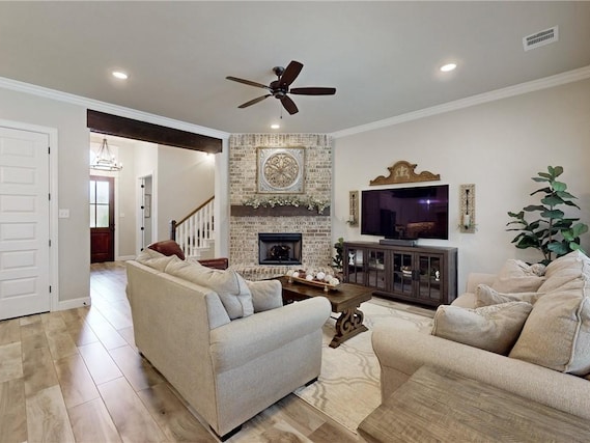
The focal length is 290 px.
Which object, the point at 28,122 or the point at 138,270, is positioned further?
the point at 28,122

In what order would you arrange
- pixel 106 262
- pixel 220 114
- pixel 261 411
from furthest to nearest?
pixel 106 262 > pixel 220 114 > pixel 261 411

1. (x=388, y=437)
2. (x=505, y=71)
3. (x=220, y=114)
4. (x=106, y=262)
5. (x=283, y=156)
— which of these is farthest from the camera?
(x=106, y=262)

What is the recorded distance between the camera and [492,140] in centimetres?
386

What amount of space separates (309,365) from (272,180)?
3941mm

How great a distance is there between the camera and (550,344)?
110cm

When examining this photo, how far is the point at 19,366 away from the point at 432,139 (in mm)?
5402

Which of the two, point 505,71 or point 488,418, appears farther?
point 505,71

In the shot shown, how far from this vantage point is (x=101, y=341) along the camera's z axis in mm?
2758

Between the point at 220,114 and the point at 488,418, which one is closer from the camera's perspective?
the point at 488,418

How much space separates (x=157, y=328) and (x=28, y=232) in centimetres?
274

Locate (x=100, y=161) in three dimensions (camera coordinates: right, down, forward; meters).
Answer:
(-4.68, -1.44, 6.62)

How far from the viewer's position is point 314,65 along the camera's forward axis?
119 inches

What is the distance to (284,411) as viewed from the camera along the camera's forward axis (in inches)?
73.0

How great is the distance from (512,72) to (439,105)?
1.00 m

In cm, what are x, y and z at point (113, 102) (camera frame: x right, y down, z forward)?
(-255, -167, 389)

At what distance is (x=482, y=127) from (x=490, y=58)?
1154mm

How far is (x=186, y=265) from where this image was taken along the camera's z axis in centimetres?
202

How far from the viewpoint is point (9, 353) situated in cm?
247

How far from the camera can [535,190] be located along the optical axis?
141 inches

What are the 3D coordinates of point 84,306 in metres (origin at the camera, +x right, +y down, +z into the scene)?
(-2.89, 1.16, 3.77)

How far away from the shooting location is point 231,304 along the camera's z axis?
1.67 metres

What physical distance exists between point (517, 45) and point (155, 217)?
713cm
